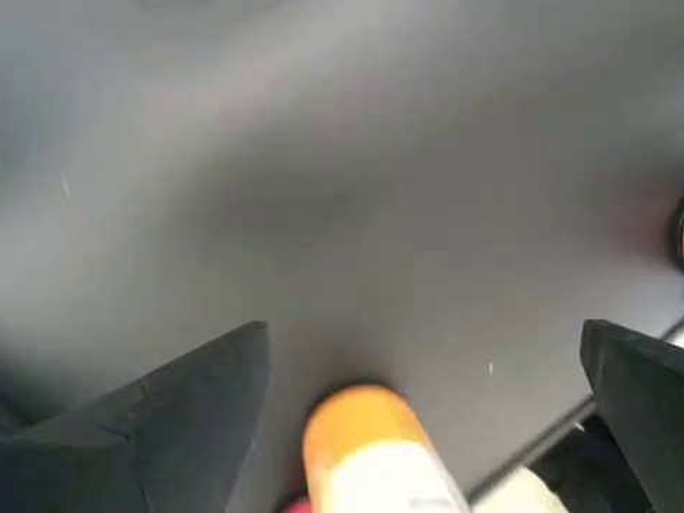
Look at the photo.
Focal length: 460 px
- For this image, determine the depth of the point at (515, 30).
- About 9.3 in
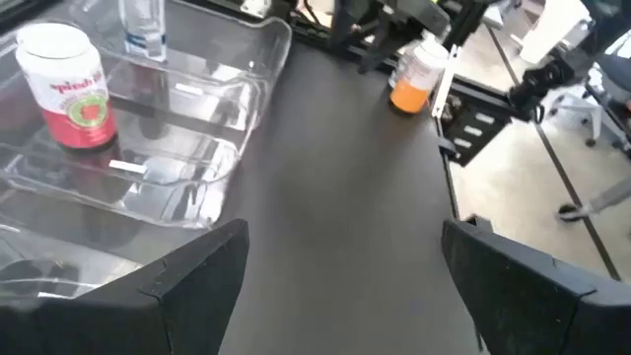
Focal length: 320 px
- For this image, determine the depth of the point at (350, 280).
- About 15.0 in
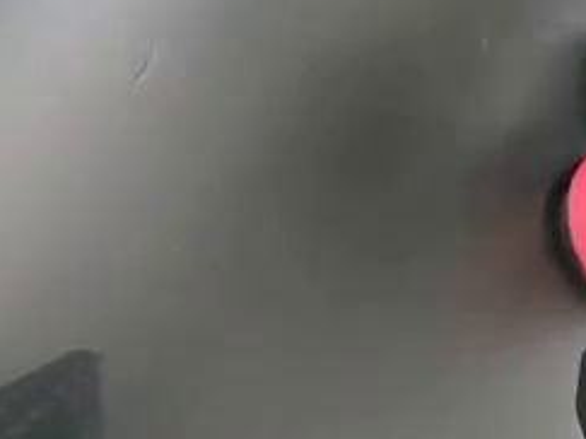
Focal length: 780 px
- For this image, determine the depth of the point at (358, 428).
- About 10.2 in
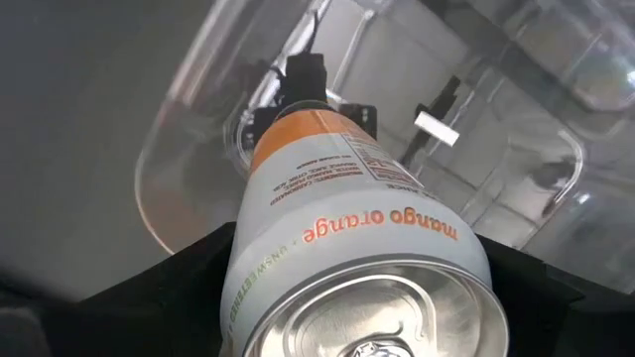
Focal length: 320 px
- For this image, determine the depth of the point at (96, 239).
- About 8.9 in
